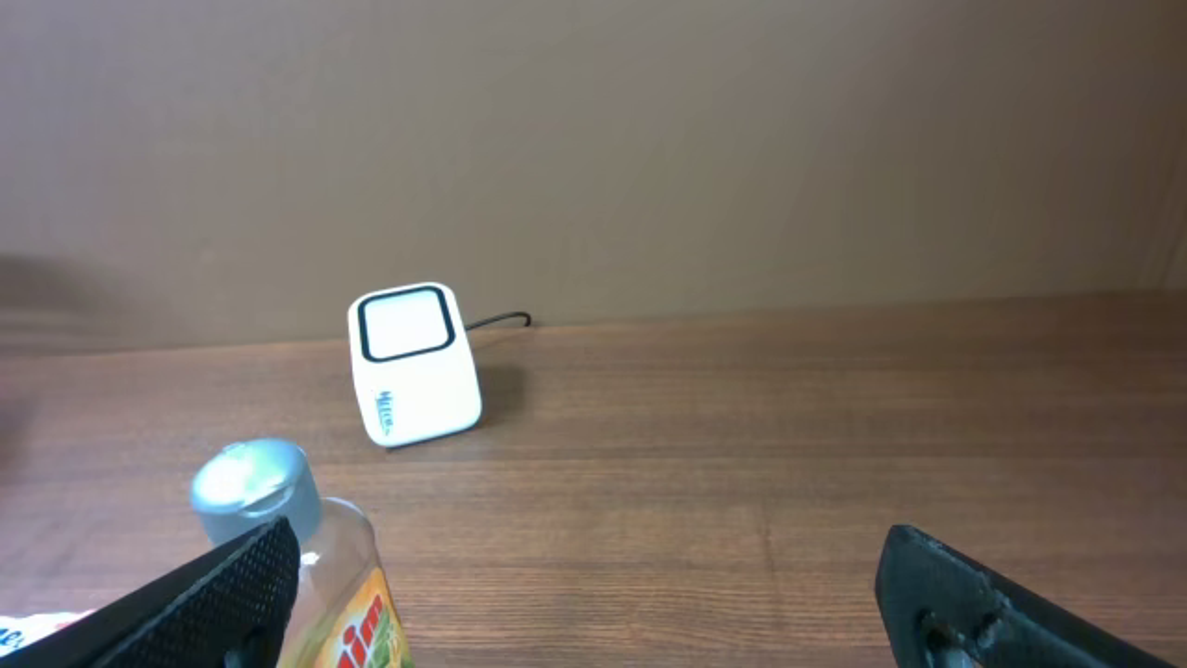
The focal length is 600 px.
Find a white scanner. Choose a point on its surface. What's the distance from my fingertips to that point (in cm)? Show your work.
Where the fingertips would meet: at (586, 554), depth ≈ 9.5 cm
White scanner: at (414, 370), depth ≈ 45.0 cm
Forward = object depth − fingertip depth = 45.0 − 9.5 = 35.5 cm
Right of the fingertips ≈ -12.9 cm
Down from the fingertips ≈ -0.7 cm
Total distance = √(forward² + right² + down²) = √(35.5² + (-12.9)² + (-0.7)²) = 37.8 cm
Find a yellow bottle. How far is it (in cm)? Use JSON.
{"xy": [253, 485], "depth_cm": 16.7}
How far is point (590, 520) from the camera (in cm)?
37.0
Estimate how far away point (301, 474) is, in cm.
17.4
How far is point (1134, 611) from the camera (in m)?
0.28
